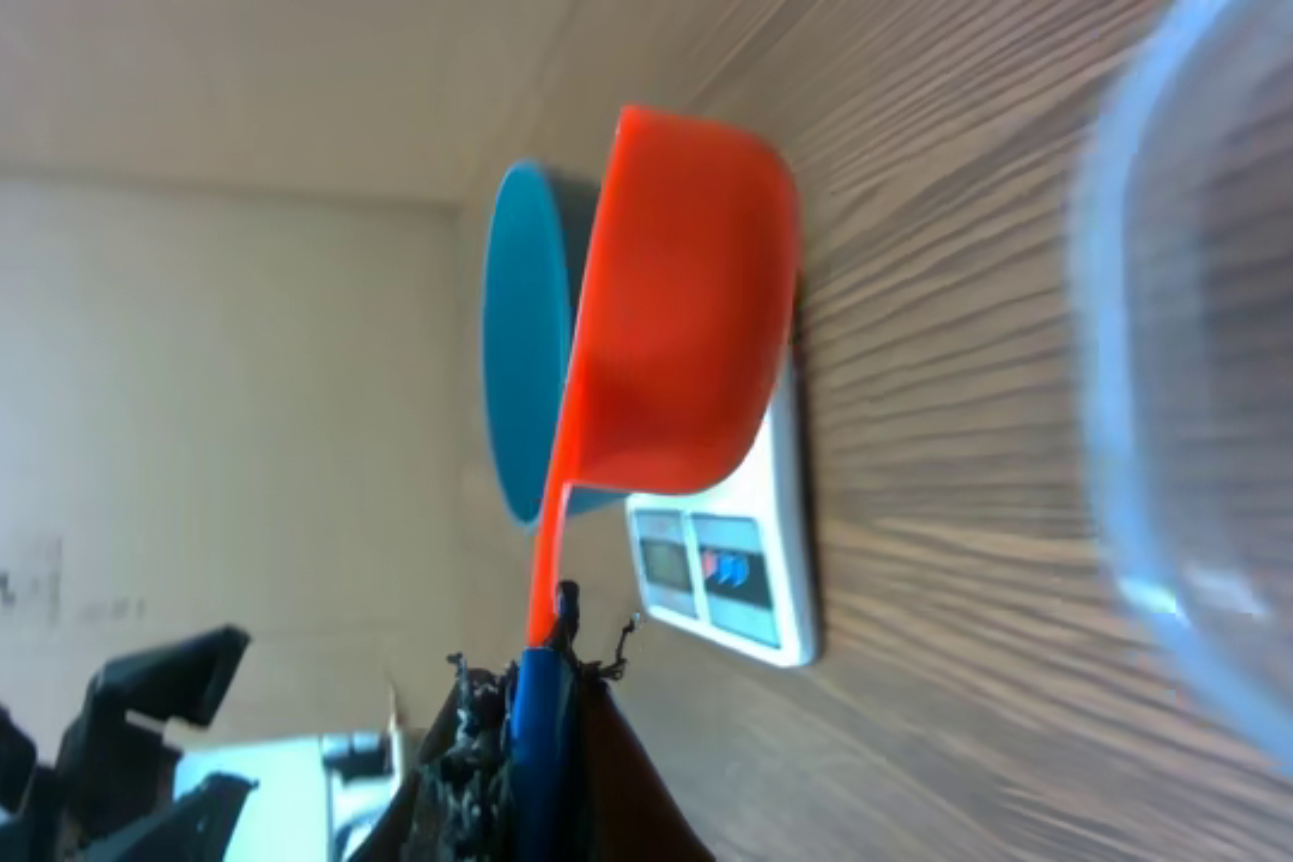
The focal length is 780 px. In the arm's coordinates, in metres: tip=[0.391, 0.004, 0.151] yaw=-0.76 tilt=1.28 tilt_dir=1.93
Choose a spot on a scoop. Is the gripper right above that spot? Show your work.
Scoop: pixel (671, 286)
Spot straight below the gripper: right of the picture
Gap right in the picture ≈ -0.006 m
Gap up in the picture ≈ 0.055 m
Picture right, in the arm's axes = (cos(yaw), sin(yaw)) = (cos(-0.76), sin(-0.76)) = (0.725, -0.689)
Picture up, in the arm's axes = (-sin(yaw), cos(yaw)) = (0.689, 0.725)
Move = gap right × picture right + gap up × picture up = -0.006 × (0.725, -0.689) + 0.055 × (0.689, 0.725) = (0.034, 0.044) m
Target = tip + move = (0.391, 0.004) + (0.034, 0.044) = (0.425, 0.048) m
Length of the move = √(0.034² + 0.044²) = 0.056 m
Lined up (within 0.02 m)? 0.056 ≥ 0.02, so no
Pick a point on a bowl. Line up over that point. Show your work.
Bowl: pixel (523, 336)
Spot straight below the gripper: right of the picture
Gap right in the picture ≈ -0.334 m
Gap up in the picture ≈ 0.090 m
Picture right, in the arm's axes = (cos(yaw), sin(yaw)) = (cos(-0.76), sin(-0.76)) = (0.725, -0.689)
Picture up, in the arm's axes = (-sin(yaw), cos(yaw)) = (0.689, 0.725)
Move = gap right × picture right + gap up × picture up = -0.334 × (0.725, -0.689) + 0.090 × (0.689, 0.725) = (-0.180, 0.295) m
Target = tip + move = (0.391, 0.004) + (-0.180, 0.295) = (0.211, 0.299) m
Length of the move = √((-0.180)² + 0.295²) = 0.346 m
Lined up to begin with (within 0.02 m)? 0.346 ≥ 0.02, so no
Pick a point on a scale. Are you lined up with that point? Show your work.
Scale: pixel (729, 563)
Spot straight below the gripper: right of the picture
Gap right in the picture ≈ -0.213 m
Gap up in the picture ≈ -0.022 m
Picture right, in the arm's axes = (cos(yaw), sin(yaw)) = (cos(-0.76), sin(-0.76)) = (0.725, -0.689)
Picture up, in the arm's axes = (-sin(yaw), cos(yaw)) = (0.689, 0.725)
Move = gap right × picture right + gap up × picture up = -0.213 × (0.725, -0.689) + (-0.022) × (0.689, 0.725) = (-0.170, 0.131) m
Target = tip + move = (0.391, 0.004) + (-0.170, 0.131) = (0.221, 0.135) m
Length of the move = √((-0.170)² + 0.131²) = 0.215 m
Lined up (within 0.02 m)? 0.215 ≥ 0.02, so no
